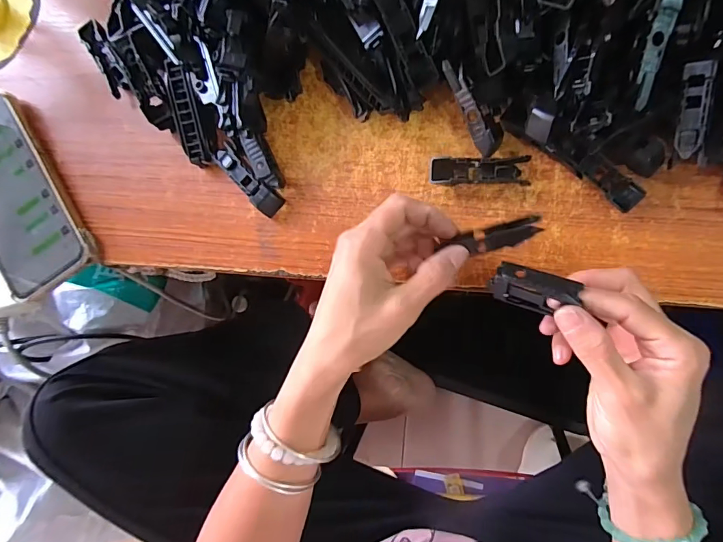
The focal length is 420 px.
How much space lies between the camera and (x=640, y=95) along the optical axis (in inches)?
9.07

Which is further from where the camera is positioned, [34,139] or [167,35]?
[34,139]

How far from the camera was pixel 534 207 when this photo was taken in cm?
28.3

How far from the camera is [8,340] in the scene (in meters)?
0.516

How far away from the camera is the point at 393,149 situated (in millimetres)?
312

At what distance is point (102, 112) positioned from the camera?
38.5cm

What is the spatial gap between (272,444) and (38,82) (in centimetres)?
37.9

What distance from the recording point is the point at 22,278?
0.381m

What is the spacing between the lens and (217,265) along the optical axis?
0.345m

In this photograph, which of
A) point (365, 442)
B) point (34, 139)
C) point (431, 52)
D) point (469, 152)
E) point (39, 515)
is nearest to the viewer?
point (431, 52)

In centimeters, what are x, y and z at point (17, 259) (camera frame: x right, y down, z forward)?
(-28.1, -0.9, 38.1)

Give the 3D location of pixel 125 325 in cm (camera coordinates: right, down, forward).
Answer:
(-29.3, 7.0, 56.7)

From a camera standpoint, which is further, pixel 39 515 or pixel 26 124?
pixel 39 515

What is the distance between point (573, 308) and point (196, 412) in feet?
0.998

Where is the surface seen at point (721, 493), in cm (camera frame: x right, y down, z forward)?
(30.0, 18.5, 32.0)

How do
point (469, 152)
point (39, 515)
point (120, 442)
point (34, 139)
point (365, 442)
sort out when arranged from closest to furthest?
1. point (469, 152)
2. point (120, 442)
3. point (34, 139)
4. point (39, 515)
5. point (365, 442)

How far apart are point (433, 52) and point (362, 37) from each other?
0.051 m

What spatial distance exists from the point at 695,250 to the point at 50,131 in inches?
20.41

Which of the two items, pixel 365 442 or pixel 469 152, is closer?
pixel 469 152

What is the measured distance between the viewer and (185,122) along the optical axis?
13.30 inches

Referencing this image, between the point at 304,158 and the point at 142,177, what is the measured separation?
0.455 ft

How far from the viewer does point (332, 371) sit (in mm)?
247

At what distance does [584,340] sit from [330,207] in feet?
0.653
